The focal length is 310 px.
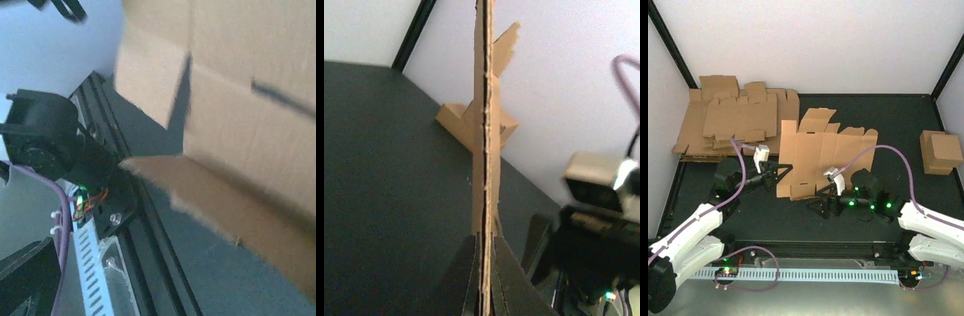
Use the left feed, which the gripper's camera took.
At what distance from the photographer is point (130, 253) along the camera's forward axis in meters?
0.35

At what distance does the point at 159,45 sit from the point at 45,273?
0.336ft

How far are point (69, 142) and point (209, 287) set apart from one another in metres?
0.22

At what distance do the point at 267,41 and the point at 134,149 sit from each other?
353 millimetres

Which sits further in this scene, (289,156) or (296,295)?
(296,295)

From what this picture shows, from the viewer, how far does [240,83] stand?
0.12 metres

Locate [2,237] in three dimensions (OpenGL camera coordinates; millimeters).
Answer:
(-283, -144, -592)

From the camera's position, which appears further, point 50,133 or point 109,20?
point 109,20

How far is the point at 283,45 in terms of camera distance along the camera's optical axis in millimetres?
95

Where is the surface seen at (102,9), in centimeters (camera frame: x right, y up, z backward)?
(-10.8, 29.1, -60.8)

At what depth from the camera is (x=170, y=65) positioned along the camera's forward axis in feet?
0.45

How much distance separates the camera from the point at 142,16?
140 millimetres

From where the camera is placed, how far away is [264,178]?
0.402 ft

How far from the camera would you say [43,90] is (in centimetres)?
67.3

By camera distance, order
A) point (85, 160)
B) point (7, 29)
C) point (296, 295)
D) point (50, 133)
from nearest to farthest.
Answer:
point (296, 295)
point (50, 133)
point (85, 160)
point (7, 29)

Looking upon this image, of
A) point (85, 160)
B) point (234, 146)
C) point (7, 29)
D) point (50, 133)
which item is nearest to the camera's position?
point (234, 146)

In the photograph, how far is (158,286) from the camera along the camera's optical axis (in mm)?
309

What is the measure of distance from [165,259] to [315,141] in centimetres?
24.9

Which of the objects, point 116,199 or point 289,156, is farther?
point 116,199

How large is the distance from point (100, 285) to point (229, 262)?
163 mm

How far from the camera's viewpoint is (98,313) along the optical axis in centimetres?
34.2

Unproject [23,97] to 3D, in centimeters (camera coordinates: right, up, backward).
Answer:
(-15.1, 6.8, -35.9)

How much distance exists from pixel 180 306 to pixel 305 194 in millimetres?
215
